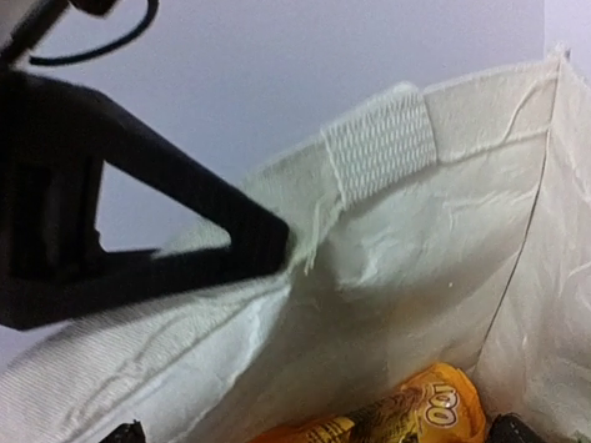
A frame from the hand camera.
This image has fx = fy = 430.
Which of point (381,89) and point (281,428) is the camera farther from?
point (381,89)
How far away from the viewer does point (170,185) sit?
roughly 9.9 cm
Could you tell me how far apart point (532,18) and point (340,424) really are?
roughly 55.9 cm
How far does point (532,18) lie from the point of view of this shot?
roughly 47.8 cm
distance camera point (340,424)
roughly 20.1 cm
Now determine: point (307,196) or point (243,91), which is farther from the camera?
point (243,91)
